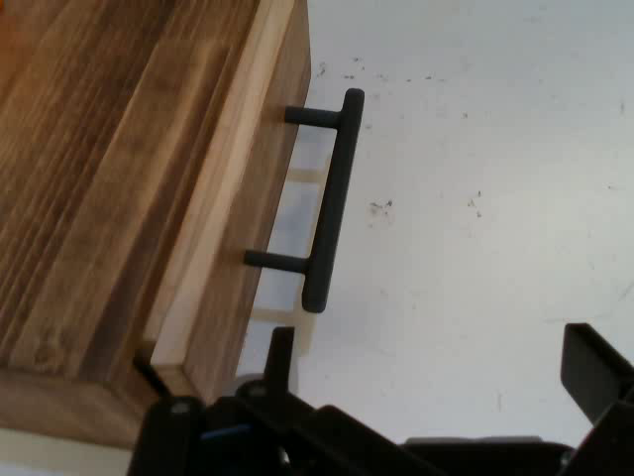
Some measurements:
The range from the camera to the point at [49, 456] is 15 in.
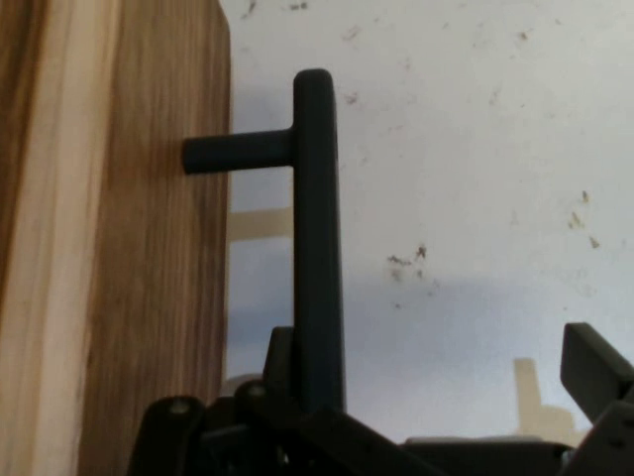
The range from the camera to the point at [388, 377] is 10 in.
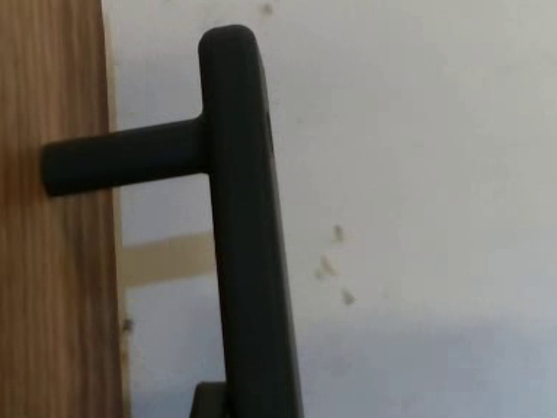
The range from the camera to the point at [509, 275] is 10 in.
